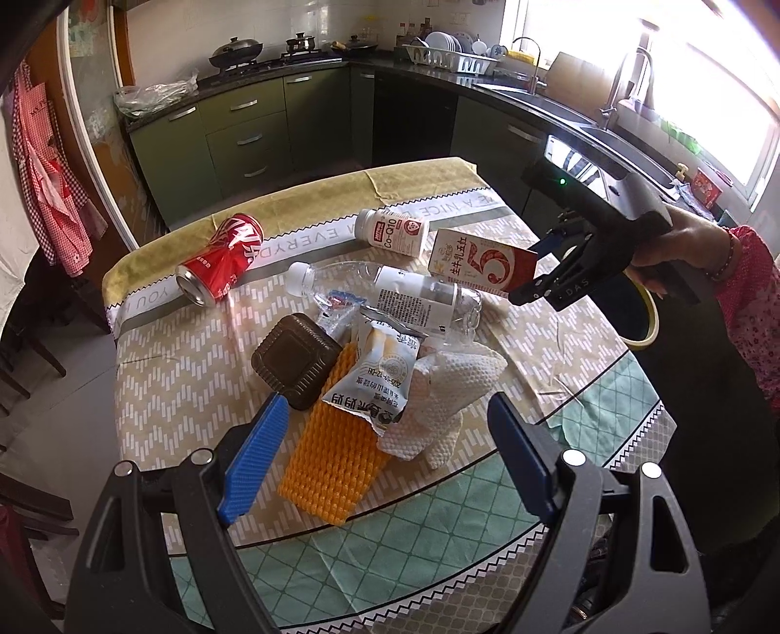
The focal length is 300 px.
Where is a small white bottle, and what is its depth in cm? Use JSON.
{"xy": [396, 232], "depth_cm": 32.3}
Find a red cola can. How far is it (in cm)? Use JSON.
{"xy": [207, 276], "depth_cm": 26.1}
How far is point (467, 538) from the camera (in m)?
0.18
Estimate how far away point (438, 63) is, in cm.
101.9
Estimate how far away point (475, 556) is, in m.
0.17
